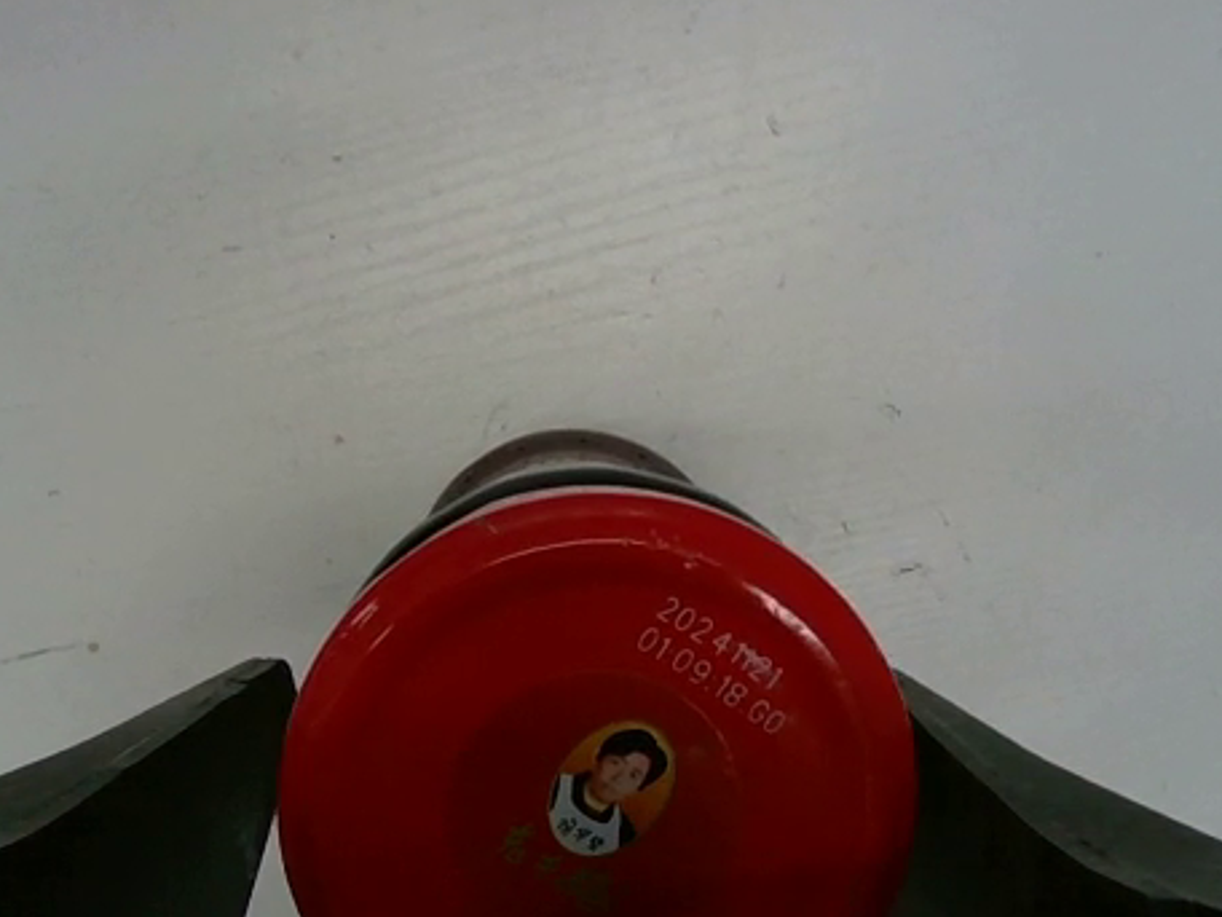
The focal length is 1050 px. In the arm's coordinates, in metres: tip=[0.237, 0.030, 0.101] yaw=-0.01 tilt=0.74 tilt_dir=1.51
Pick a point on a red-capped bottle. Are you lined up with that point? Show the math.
Red-capped bottle: at (598, 786)
Spot straight below the gripper: (570, 690)
Error right in the image ≈ 0.003 m
Error up in the image ≈ 0.002 m
Image right, in the arm's axes = (cos(yaw), sin(yaw)) = (cos(-0.01), sin(-0.01)) = (1.000, -0.010)
Image up, in the arm's axes = (-sin(yaw), cos(yaw)) = (0.010, 1.000)
Move = error right × image right + error up × image up = 0.003 × (1.000, -0.010) + 0.002 × (0.010, 1.000) = (0.003, 0.002) m
Goal = tip + move = (0.237, 0.030) + (0.003, 0.002) = (0.240, 0.032) m
Distance to move = √(0.003² + 0.002²) = 0.004 m
Lined up (within 0.02 m)? 0.004 < 0.02, so yes
